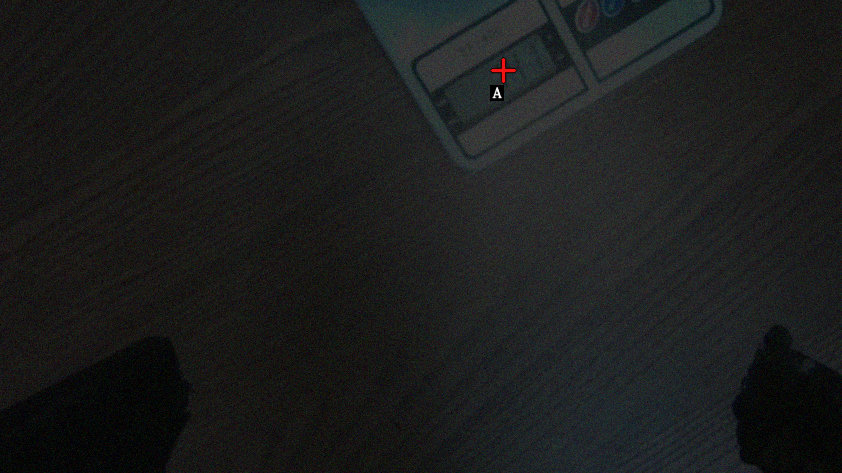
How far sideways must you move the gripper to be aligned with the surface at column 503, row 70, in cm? 1.4 cm to the right or so.
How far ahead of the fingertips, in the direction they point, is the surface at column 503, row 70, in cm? The surface at column 503, row 70 is 20.4 cm ahead.
